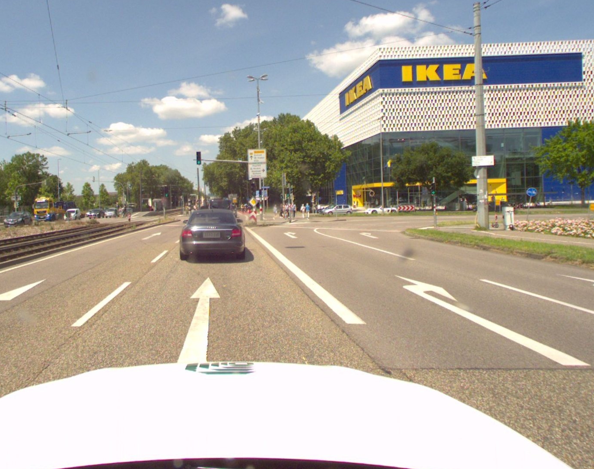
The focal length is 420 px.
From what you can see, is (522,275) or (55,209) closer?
(522,275)

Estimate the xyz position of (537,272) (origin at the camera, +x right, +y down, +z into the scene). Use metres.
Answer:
(4.90, 0.75, 10.17)

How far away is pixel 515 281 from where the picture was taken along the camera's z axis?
9053 millimetres

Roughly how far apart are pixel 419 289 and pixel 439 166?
228ft

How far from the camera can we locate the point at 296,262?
11.1 m

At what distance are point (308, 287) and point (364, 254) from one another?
5623 millimetres

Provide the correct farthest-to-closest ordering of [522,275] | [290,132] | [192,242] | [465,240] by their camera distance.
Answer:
[290,132]
[465,240]
[192,242]
[522,275]

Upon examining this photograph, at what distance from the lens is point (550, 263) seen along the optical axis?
1191cm

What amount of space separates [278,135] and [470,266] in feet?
231

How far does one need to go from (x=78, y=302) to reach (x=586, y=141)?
85569mm

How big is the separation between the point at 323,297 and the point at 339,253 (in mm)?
6166

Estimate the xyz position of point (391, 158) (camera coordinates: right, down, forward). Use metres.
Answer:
(14.82, -12.75, 73.72)

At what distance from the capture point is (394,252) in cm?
1381

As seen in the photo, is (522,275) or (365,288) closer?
(365,288)

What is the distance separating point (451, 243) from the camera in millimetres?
17409

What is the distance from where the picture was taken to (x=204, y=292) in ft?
23.8

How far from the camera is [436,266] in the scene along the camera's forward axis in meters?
10.8

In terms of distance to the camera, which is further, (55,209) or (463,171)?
(463,171)

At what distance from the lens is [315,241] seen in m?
17.8

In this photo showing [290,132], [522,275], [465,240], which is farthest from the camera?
[290,132]

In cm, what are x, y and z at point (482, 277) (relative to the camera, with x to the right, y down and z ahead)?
(353, 81, 937)

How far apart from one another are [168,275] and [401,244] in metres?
10.3

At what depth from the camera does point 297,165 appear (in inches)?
2977
